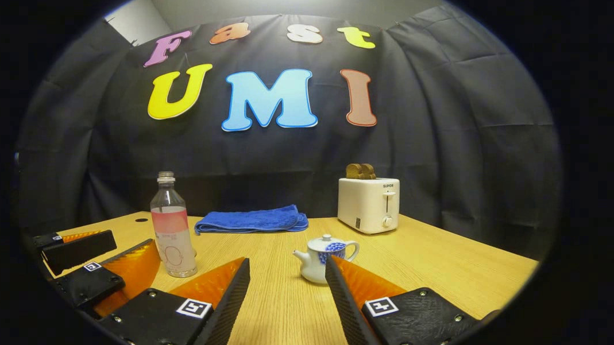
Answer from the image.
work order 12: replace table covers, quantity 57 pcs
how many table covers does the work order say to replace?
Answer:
the work order says 57 pcs.
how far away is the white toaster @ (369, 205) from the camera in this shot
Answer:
0.460 m
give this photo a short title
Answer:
tabletop with colorful wall letters
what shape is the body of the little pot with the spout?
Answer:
it's rounded, with a spout on one side and a handle on the other.
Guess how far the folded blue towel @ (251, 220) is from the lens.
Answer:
0.526 m
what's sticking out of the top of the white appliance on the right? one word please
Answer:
bread
